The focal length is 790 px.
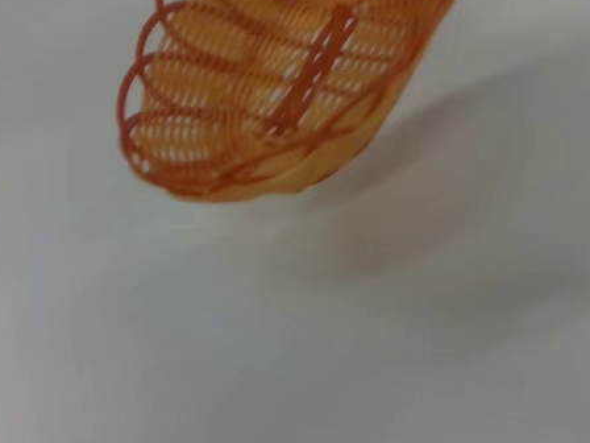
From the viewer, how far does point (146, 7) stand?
573 mm

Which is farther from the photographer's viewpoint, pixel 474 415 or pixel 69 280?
pixel 69 280

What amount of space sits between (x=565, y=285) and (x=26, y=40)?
441 mm

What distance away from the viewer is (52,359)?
340mm

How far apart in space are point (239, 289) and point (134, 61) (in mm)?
234

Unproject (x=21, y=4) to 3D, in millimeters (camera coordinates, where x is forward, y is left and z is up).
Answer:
(638, 215, 171)

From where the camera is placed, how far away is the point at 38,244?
0.402m

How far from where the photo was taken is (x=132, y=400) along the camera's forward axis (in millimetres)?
313

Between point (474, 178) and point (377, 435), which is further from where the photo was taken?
point (474, 178)

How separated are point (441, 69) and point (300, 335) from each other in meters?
0.180

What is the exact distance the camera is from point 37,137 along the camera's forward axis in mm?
478

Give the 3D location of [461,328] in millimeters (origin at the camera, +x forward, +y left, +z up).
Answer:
(294, -62, -40)

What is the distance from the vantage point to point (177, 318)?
0.338m

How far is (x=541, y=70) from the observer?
1.291 ft

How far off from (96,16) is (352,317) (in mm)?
369

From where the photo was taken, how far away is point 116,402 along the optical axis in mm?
314

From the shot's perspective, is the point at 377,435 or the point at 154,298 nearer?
the point at 377,435

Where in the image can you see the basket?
(294,53)
